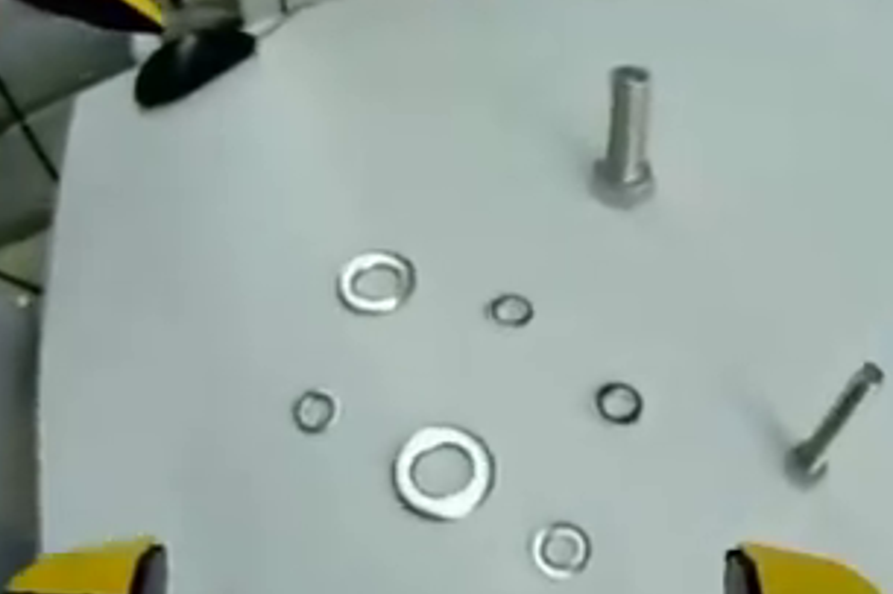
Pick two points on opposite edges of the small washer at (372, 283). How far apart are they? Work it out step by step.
Real span ≈ 3.4 cm
Opposite edges: (338, 283), (414, 283)
Apparent span = 414 - 338 = 76 px
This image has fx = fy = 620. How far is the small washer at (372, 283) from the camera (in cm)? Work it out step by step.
Distance from the camera = focal length · real span / apparent span = 620 · 3.4 / 76 = 27.7 cm
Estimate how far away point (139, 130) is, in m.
0.41
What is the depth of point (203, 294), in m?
0.28
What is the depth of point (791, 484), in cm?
18.1
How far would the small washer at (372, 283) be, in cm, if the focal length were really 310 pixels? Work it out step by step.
Distance from the camera = focal length · real span / apparent span = 310 · 3.4 / 76 = 13.9 cm
